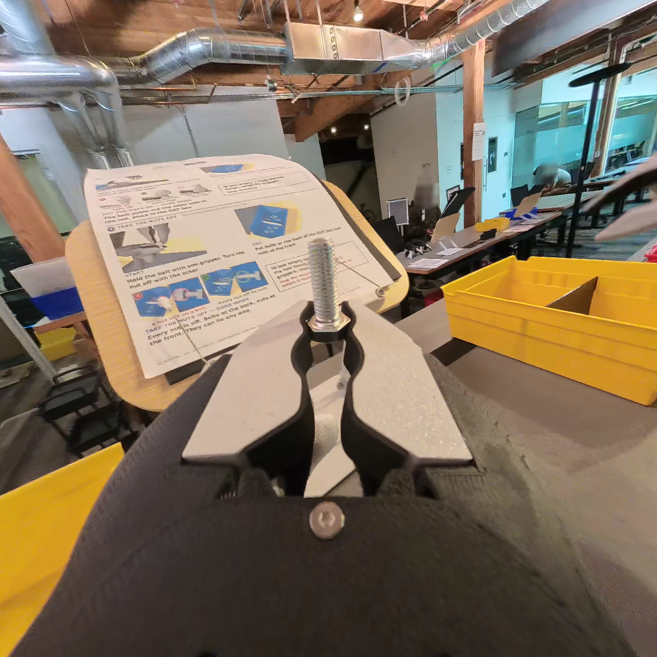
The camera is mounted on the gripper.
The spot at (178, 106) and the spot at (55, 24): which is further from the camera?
The spot at (178, 106).
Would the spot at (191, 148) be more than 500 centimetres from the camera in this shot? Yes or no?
No.
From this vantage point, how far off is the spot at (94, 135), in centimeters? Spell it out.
Two hundred seventy-four centimetres.
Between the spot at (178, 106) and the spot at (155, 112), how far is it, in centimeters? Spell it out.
Twenty-nine centimetres.
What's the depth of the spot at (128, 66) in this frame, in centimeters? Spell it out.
Two hundred thirty-seven centimetres.
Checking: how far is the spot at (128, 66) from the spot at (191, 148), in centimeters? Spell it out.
One hundred thirty-four centimetres.
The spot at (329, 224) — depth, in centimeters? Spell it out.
Thirty-seven centimetres.
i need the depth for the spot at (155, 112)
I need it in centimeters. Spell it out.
Three hundred forty-one centimetres.
